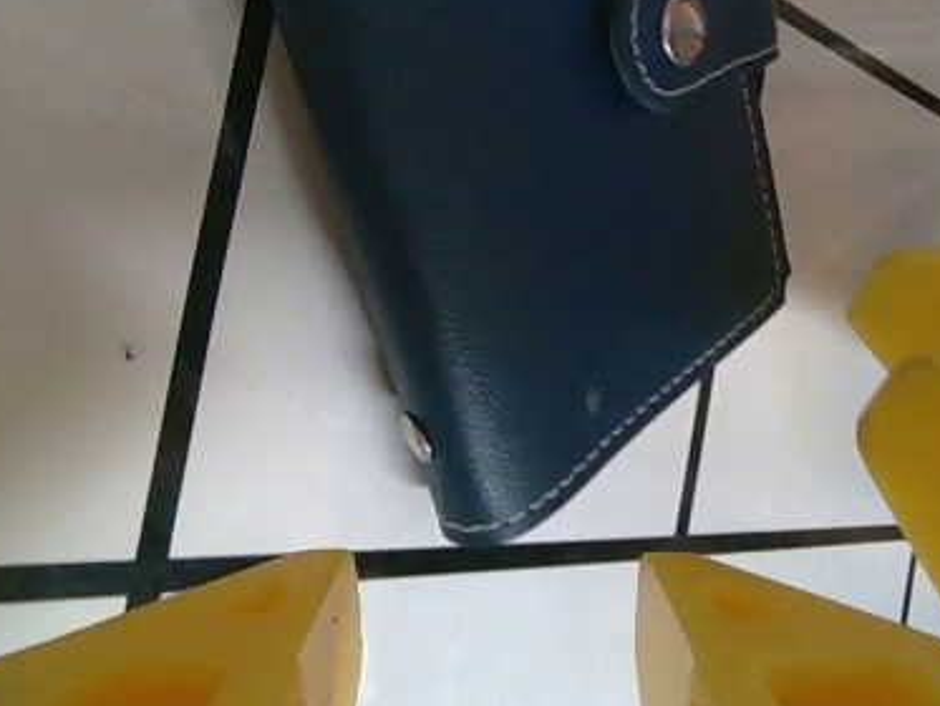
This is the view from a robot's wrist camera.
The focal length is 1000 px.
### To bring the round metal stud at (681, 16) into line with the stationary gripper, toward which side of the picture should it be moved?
left

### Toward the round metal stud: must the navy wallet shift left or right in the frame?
right

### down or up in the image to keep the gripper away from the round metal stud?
down

